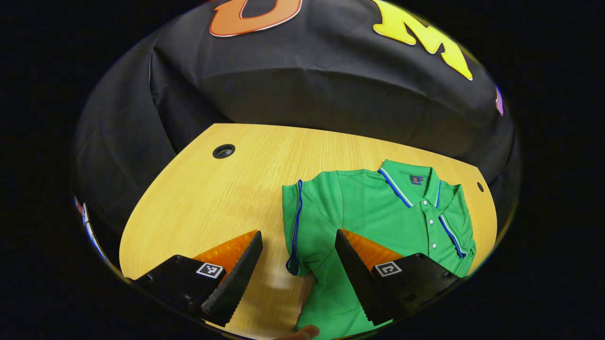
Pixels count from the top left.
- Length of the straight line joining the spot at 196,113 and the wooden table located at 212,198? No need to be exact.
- Around 37 centimetres, point to point.
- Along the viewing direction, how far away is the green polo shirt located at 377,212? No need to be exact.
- I'd estimate 20 centimetres.
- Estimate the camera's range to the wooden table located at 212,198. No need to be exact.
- It's roughly 21 centimetres from the lens.
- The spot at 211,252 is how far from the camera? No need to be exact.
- Its depth is about 9 centimetres.
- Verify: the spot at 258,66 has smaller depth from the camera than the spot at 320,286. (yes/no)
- no
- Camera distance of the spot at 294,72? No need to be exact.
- It's 26 centimetres away.
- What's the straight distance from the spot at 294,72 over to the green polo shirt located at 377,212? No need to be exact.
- Roughly 35 centimetres.
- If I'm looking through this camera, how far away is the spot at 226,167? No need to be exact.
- Around 26 centimetres.
